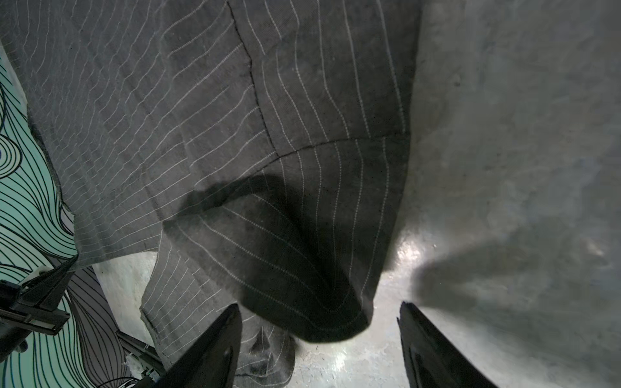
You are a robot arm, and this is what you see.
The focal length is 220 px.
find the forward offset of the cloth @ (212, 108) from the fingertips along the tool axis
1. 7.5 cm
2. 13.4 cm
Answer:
1.
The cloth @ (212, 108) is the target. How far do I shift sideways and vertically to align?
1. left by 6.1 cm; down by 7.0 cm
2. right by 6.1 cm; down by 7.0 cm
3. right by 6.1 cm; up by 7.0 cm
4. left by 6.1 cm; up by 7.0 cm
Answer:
4.
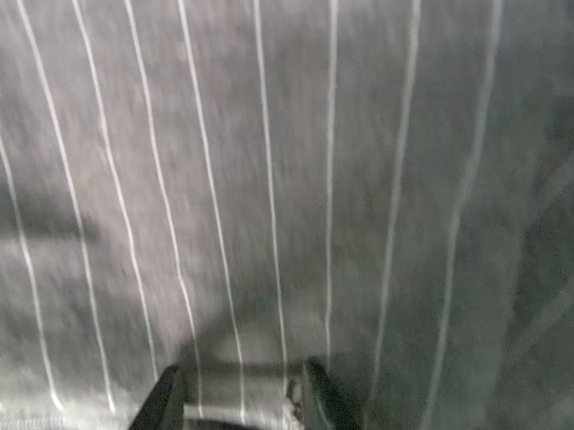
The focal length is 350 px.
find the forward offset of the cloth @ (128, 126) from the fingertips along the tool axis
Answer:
1.2 cm.
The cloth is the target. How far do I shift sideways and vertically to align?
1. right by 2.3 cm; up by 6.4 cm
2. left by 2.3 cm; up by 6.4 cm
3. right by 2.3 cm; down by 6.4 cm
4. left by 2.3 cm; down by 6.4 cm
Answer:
2.
